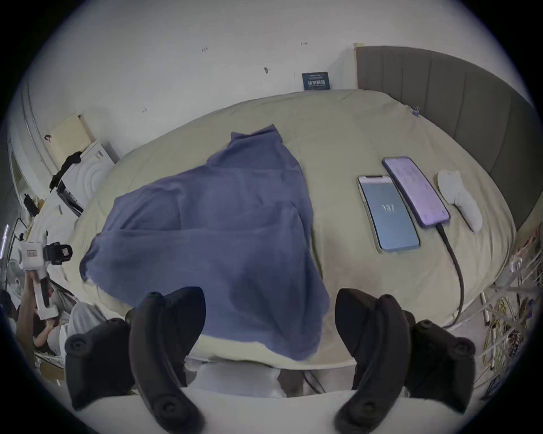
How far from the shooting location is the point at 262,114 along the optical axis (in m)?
0.537

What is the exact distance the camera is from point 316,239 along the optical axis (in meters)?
0.202

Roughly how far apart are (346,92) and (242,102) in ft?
2.001

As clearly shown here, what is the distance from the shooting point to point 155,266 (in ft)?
0.719

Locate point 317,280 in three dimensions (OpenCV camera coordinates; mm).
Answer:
(51, 71, 165)

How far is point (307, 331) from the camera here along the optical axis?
13.7 centimetres

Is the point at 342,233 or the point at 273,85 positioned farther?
the point at 273,85

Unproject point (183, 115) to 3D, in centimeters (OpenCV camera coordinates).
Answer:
(-65.0, -75.6, 92.3)

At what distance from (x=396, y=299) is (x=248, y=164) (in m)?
0.333

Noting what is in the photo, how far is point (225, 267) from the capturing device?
19.6cm

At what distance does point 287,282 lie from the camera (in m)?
0.172

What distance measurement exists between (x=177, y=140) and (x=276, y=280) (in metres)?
0.771

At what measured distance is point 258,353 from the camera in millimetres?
137

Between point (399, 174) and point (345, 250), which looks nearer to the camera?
point (345, 250)

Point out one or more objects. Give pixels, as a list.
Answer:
- dark cable (455, 263)
- white sock (458, 199)
- grey headboard (441, 97)

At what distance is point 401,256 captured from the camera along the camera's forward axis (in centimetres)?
15.8

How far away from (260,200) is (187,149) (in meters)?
0.420

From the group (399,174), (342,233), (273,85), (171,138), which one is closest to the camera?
(342,233)
